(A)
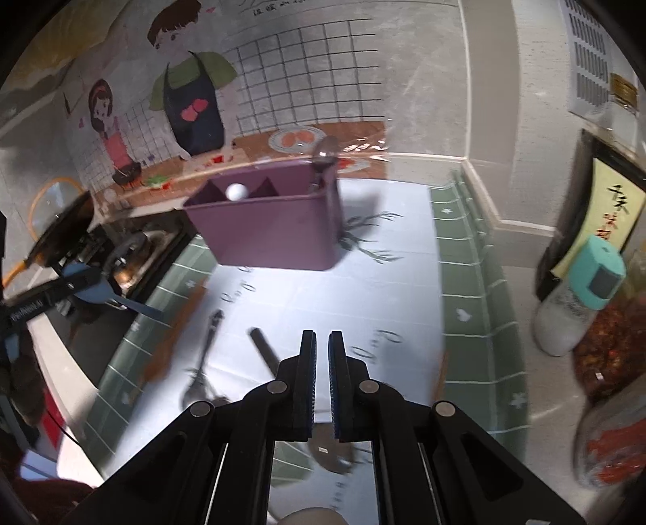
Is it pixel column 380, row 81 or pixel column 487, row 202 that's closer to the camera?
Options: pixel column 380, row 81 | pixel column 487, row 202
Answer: pixel column 487, row 202
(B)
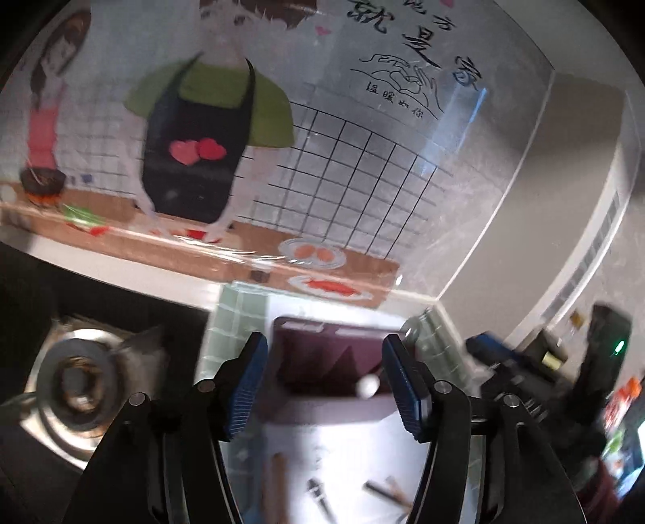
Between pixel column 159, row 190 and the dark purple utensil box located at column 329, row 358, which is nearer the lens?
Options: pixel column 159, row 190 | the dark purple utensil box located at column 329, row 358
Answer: the dark purple utensil box located at column 329, row 358
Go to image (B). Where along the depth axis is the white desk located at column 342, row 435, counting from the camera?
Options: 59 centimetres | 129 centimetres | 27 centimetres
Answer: 27 centimetres
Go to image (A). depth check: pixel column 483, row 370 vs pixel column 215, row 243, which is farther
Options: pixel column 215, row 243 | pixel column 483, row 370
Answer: pixel column 215, row 243
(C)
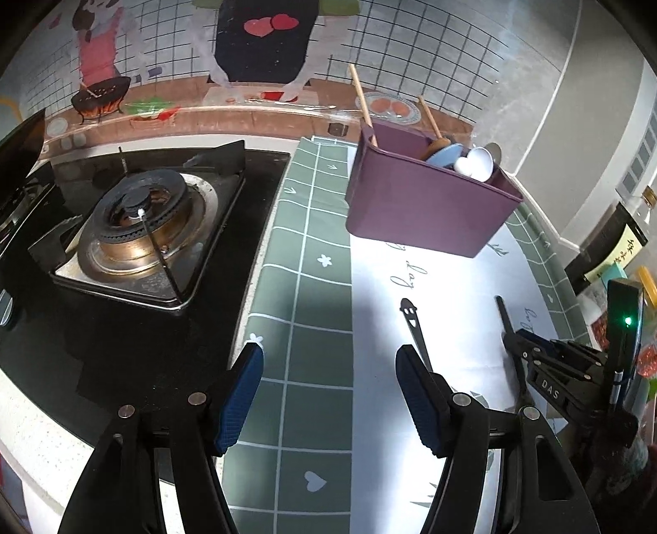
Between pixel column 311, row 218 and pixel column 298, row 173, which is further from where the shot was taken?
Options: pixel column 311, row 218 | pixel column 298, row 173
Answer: pixel column 298, row 173
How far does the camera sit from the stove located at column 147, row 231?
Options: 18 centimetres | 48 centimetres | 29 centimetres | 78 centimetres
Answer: 18 centimetres
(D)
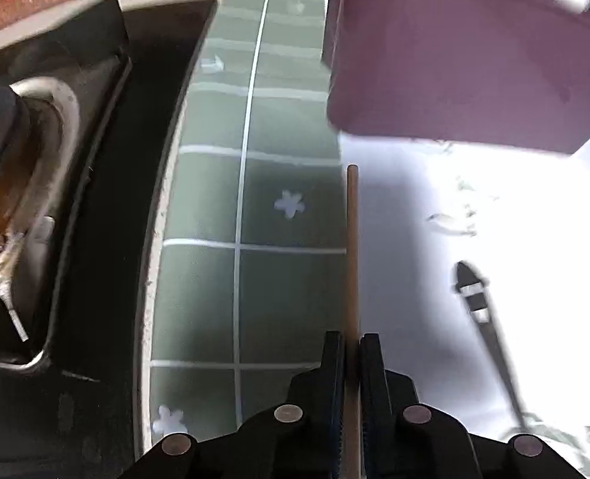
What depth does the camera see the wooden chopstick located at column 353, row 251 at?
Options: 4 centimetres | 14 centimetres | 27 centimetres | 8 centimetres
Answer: 14 centimetres
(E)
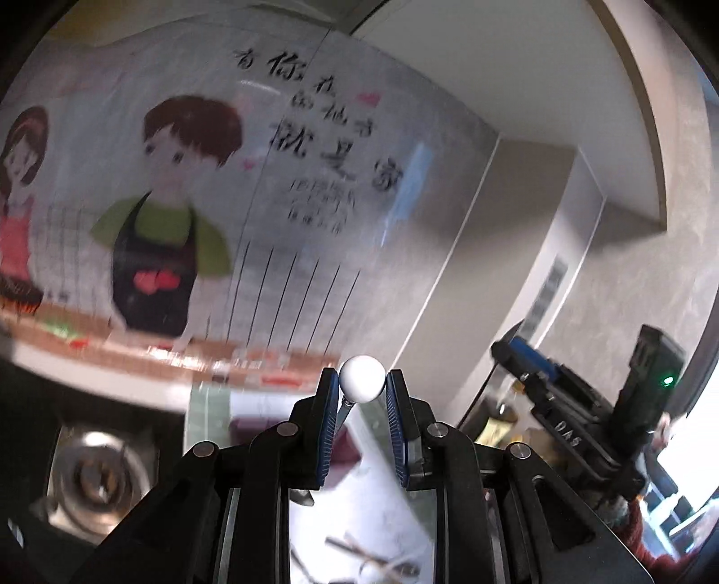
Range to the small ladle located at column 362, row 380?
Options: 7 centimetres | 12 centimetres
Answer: 12 centimetres
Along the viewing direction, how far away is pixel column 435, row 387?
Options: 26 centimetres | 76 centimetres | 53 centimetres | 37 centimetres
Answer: 53 centimetres
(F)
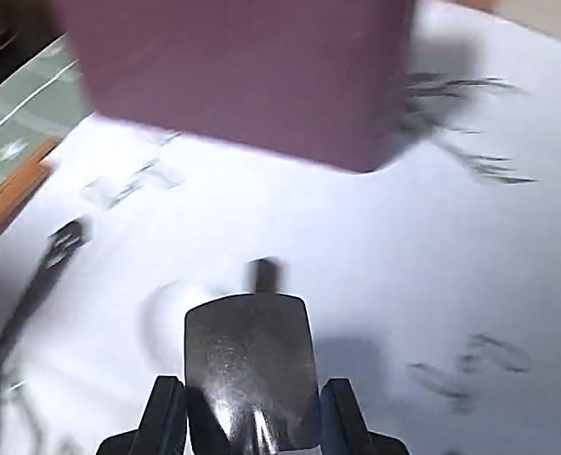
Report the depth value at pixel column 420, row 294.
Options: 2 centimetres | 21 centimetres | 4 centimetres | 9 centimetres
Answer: 21 centimetres
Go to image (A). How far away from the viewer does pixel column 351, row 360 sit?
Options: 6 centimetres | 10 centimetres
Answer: 10 centimetres
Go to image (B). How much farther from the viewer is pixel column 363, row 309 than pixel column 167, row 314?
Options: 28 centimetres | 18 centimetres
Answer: 18 centimetres
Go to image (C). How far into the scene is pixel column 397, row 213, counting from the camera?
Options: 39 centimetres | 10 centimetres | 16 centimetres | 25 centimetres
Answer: 25 centimetres
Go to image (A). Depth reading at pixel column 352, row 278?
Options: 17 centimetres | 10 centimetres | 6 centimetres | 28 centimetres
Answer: 28 centimetres
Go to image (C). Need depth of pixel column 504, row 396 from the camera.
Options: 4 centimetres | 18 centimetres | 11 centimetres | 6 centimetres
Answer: 18 centimetres
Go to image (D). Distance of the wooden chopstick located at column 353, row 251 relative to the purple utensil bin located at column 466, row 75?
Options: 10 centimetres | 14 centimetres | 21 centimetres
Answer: 10 centimetres
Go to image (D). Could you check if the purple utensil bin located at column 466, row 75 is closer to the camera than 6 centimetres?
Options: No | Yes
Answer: No
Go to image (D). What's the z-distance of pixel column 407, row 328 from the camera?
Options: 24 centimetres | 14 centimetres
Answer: 14 centimetres
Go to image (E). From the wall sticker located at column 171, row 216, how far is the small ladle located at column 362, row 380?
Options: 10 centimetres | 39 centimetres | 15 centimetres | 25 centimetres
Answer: 39 centimetres
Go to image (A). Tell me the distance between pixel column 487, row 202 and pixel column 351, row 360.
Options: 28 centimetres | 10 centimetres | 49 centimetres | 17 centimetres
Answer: 28 centimetres
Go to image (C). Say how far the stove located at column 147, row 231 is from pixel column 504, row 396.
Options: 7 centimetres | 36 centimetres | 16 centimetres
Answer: 36 centimetres
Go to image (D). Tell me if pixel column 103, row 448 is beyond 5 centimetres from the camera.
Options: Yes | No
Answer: Yes
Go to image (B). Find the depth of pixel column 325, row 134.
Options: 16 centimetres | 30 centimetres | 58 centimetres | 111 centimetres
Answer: 30 centimetres
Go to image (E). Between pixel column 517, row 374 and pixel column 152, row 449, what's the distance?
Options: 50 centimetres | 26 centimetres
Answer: 50 centimetres
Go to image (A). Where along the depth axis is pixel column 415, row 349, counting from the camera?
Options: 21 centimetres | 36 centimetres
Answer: 21 centimetres
